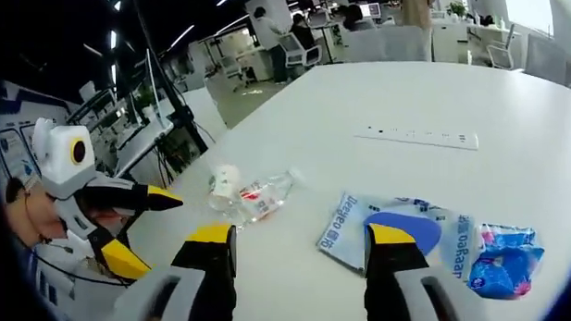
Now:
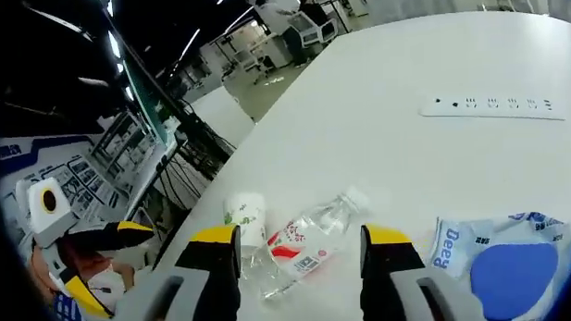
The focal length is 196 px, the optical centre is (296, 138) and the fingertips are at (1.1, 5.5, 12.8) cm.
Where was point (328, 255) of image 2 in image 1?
[274, 207]
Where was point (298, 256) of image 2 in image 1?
[257, 199]
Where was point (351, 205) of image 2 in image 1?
[294, 178]
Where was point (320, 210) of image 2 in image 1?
[273, 178]
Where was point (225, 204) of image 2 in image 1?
[211, 170]
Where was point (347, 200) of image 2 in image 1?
[292, 174]
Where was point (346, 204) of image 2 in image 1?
[291, 177]
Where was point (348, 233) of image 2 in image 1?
[289, 197]
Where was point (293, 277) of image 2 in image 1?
[253, 215]
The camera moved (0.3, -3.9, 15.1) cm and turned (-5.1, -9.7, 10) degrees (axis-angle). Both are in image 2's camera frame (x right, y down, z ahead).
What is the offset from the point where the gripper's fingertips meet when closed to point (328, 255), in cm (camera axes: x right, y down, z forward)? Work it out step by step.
Same point in image 1: (274, 207)
Lens distortion: too large to triangulate
Estimated depth ≈ 18.0 cm
Right of the camera ≈ 3.4 cm
Down from the camera ≈ 12.5 cm
Offset = (right, down, depth) − fingertips = (3.4, 12.5, 18.0) − (1.1, 5.5, 12.8) = (2.3, 7.0, 5.2) cm
Between the fingers? no
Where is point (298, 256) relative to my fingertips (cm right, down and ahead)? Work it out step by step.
Same point in image 1: (257, 199)
Lens distortion: too large to triangulate
Estimated depth ≈ 16.7 cm
Right of the camera ≈ 0.2 cm
Down from the camera ≈ 11.6 cm
Offset = (right, down, depth) − fingertips = (0.2, 11.6, 16.7) − (1.1, 5.5, 12.8) = (-0.9, 6.1, 3.9) cm
Between the fingers? no
